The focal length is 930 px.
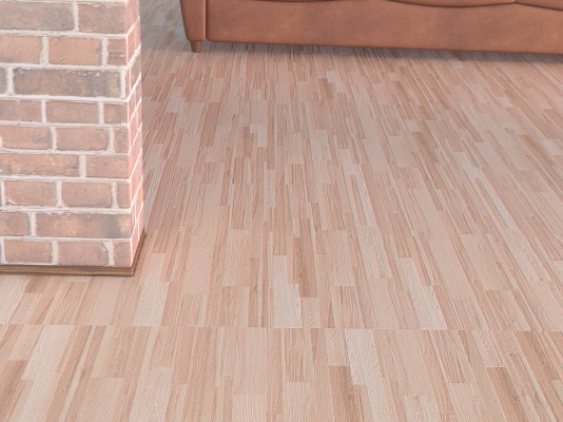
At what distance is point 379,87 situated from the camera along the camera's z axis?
3279 mm

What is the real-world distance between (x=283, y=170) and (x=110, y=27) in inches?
34.0

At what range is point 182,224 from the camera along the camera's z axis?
2.11m

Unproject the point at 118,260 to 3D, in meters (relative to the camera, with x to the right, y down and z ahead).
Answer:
(-0.32, 0.10, 1.86)

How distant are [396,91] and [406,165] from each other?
2.52 ft

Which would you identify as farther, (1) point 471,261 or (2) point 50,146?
(1) point 471,261

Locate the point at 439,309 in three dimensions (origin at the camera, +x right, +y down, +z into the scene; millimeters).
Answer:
(300, 187, 1777)

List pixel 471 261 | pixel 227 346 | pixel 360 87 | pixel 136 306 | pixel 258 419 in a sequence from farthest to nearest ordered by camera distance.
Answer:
pixel 360 87, pixel 471 261, pixel 136 306, pixel 227 346, pixel 258 419

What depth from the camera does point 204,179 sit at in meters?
2.37

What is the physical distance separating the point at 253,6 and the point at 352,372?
7.45ft

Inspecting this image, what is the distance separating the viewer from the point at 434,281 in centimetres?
189

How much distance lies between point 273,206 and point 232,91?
40.1 inches

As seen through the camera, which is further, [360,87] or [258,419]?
[360,87]

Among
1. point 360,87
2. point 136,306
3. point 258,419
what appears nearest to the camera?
point 258,419

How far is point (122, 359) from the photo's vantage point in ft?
5.22

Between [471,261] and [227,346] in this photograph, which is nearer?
[227,346]

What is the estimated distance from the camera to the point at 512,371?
158 cm

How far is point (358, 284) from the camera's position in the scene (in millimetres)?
1866

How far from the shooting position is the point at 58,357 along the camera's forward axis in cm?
159

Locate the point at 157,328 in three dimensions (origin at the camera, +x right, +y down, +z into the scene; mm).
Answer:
(-219, 207, 1686)

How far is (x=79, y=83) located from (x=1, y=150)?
0.65 ft

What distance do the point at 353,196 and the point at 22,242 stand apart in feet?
2.70

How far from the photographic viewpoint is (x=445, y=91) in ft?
10.7
